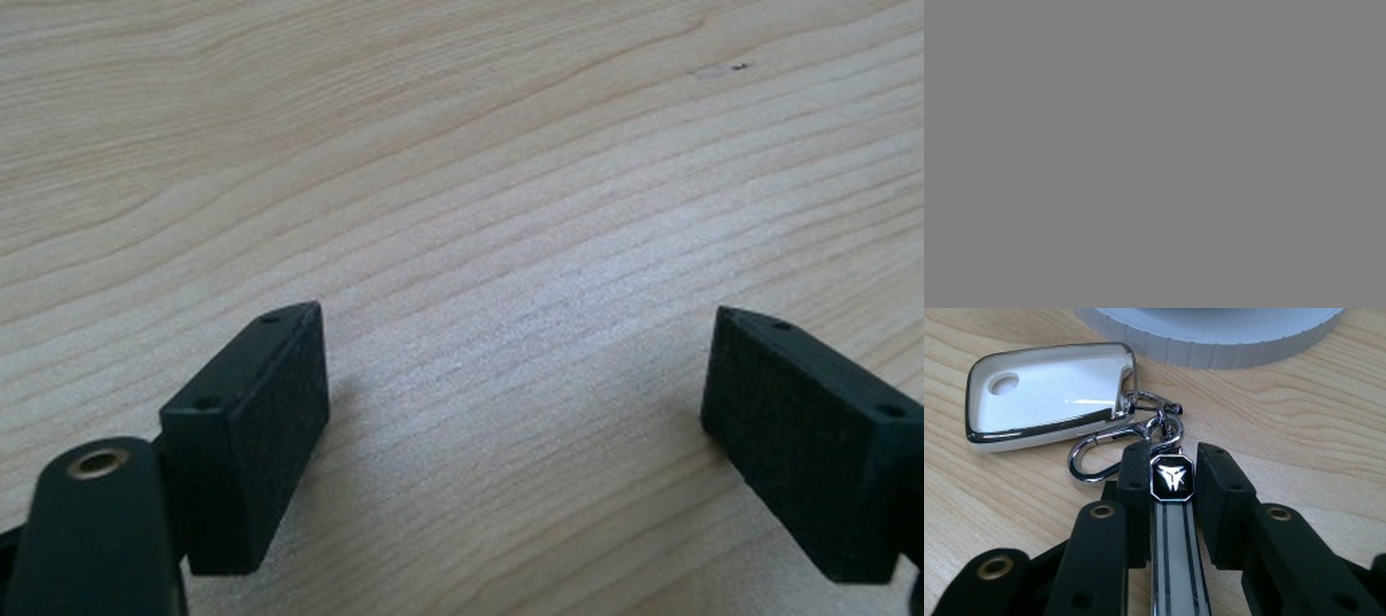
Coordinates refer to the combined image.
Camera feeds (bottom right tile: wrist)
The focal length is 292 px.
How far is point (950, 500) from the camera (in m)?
0.109
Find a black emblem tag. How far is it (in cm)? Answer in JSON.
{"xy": [1172, 479], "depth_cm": 9.6}
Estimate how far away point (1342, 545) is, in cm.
10.4
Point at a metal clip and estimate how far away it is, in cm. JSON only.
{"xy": [1095, 457], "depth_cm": 11.7}
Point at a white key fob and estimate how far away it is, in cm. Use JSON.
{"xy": [1047, 395], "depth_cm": 11.6}
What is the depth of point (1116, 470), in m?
0.110
